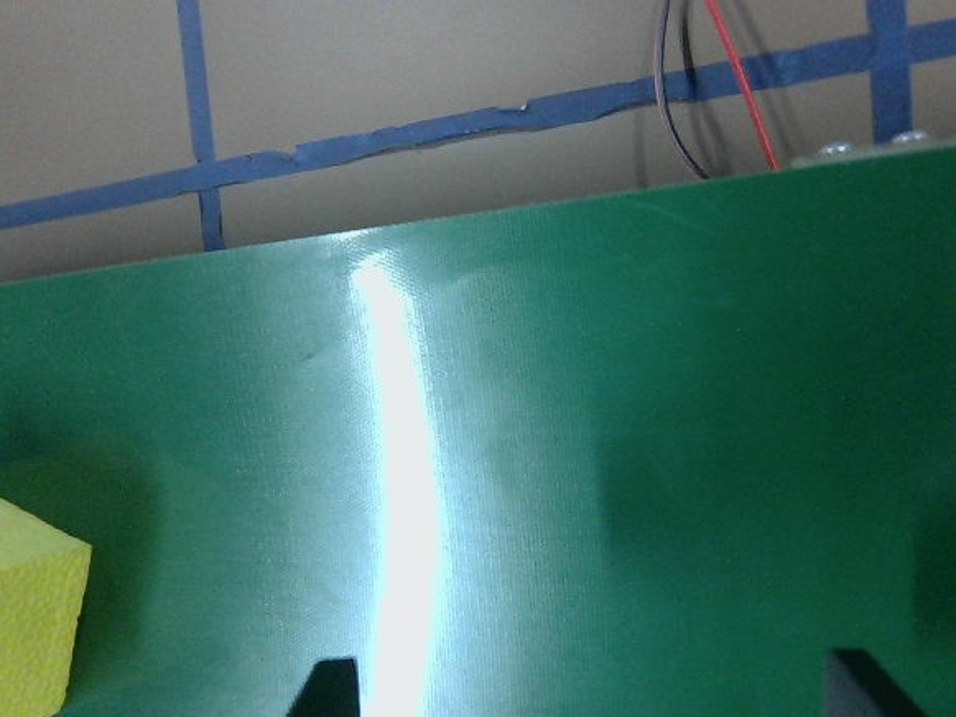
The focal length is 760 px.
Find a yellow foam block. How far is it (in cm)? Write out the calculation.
Location: (45, 559)
Edge pixels: (45, 523), (45, 716)
Apparent span = 716 - 523 = 193 px
Physical span: about 6.1 cm
Distance from the camera = focal length * physical span / apparent span = 760 * 6.1 / 193 = 24.0 cm
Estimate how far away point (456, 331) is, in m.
0.19
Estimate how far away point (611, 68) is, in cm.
23.4
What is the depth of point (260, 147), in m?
0.28
